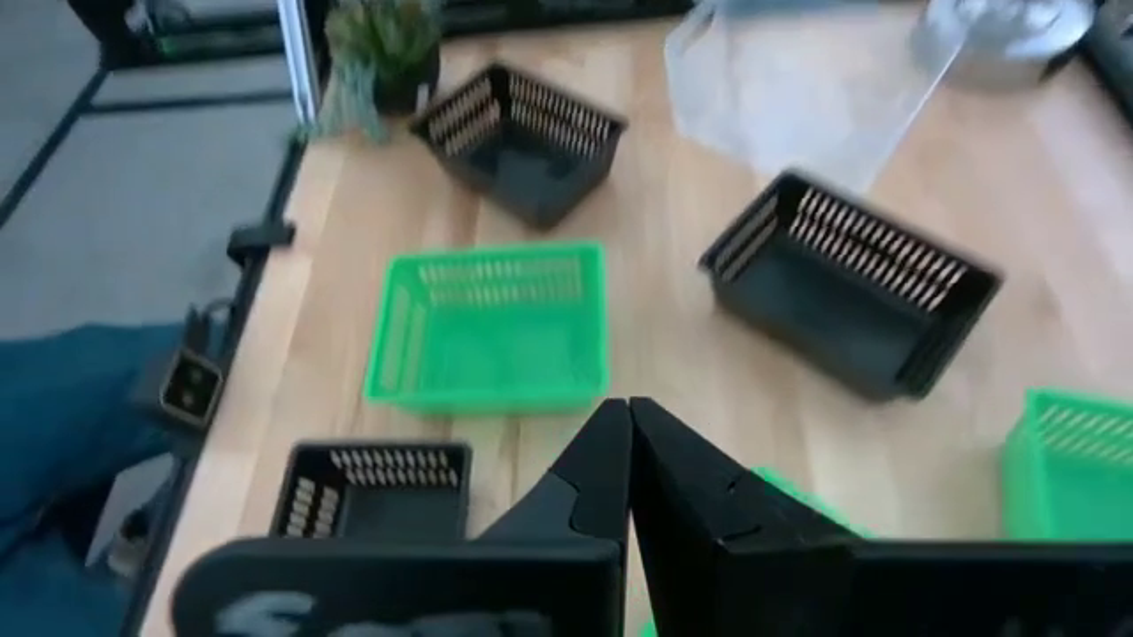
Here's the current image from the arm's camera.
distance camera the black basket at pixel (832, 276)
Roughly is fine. Roughly 42 cm from the viewpoint.
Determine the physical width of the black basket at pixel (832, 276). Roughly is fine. About 15 cm.
